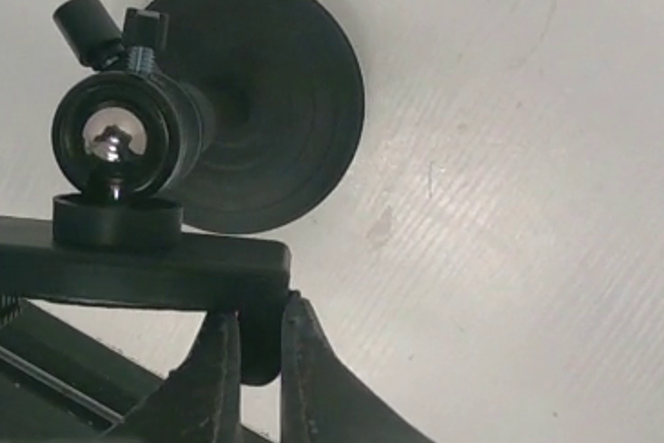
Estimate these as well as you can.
What's the forward offset of the disc near (253, 42) from the fingertips along the tool axis? Report lengths in metres.

0.170 meters

How far left or right of the fingertips is the disc near (253, 42)? Report lengths in metres.

Left by 0.005 meters

